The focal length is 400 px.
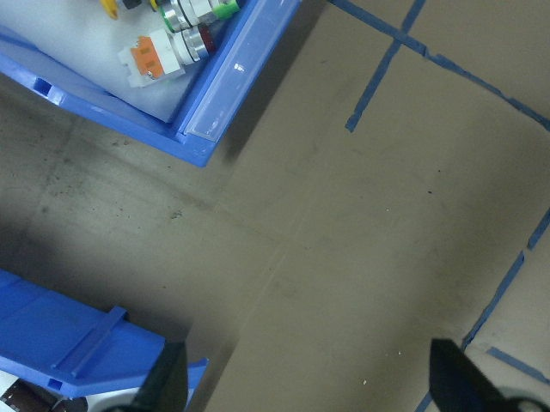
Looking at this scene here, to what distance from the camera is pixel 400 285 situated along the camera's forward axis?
17.21 inches

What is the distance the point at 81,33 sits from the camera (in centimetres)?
36.5

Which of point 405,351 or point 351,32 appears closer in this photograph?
point 351,32

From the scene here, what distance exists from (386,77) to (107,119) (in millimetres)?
265

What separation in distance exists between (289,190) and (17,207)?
0.942 feet

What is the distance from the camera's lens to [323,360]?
45.1 cm

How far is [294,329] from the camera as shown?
44.5cm

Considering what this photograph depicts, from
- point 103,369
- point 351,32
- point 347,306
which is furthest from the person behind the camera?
point 347,306

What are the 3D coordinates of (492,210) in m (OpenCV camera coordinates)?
(0.229, 0.006, 0.424)

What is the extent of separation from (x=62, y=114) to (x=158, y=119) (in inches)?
4.34

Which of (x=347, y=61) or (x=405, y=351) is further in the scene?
(x=405, y=351)

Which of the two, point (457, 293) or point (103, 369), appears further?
point (457, 293)

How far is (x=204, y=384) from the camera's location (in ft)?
1.493

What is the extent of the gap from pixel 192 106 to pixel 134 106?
80 millimetres

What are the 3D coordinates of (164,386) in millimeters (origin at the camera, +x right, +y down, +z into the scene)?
(-34, 54, 117)

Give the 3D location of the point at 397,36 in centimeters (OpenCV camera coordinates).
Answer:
(11.8, -16.8, 39.3)

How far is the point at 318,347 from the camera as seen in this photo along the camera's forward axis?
0.449 metres

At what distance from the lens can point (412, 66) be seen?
39.8 cm

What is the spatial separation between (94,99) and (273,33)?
0.149m

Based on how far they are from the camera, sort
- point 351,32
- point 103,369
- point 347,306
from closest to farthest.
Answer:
point 103,369 → point 351,32 → point 347,306

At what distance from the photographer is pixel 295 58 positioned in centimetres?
39.6

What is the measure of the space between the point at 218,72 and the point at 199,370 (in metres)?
0.285

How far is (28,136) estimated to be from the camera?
406 millimetres
